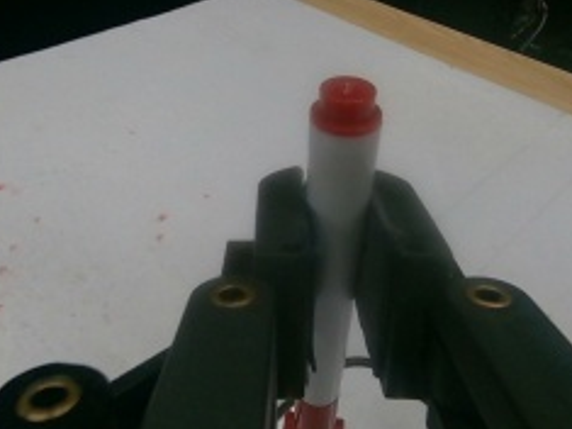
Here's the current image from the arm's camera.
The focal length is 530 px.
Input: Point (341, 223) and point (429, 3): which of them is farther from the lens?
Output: point (429, 3)
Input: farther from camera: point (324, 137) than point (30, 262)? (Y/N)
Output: N
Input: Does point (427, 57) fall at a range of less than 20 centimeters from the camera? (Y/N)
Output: N
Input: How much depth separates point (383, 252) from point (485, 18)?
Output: 125.0 centimeters
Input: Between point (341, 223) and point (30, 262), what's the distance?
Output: 16.6 centimeters
